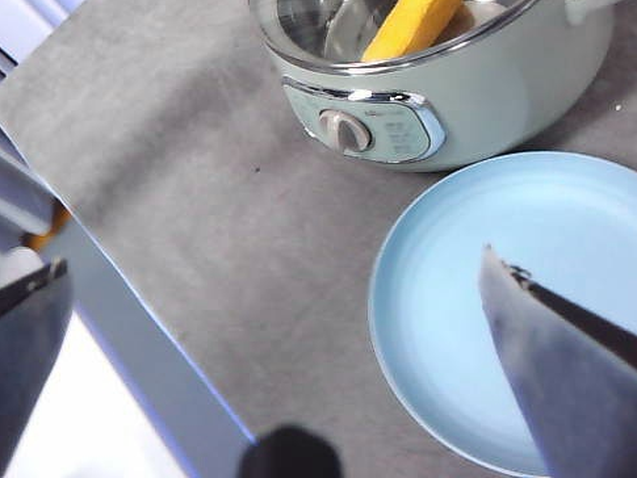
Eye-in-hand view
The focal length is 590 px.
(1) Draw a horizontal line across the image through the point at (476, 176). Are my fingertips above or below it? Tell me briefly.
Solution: The fingertips appear below the point at (476, 176) in the image.
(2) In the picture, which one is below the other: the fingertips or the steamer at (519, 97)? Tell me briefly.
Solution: In the picture, the fingertips are below the steamer at (519, 97).
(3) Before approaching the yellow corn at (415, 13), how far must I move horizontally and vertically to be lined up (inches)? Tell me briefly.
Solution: 4.0in right and 0.6in up, roughly.
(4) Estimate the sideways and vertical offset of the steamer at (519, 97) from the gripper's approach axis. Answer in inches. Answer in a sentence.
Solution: Go 6.0in right and 1.1in down.
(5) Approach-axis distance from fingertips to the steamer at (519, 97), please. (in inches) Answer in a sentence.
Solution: That'd be 9.9in.
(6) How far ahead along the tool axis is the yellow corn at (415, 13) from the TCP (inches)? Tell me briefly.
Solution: 13.3in in the pointing direction.
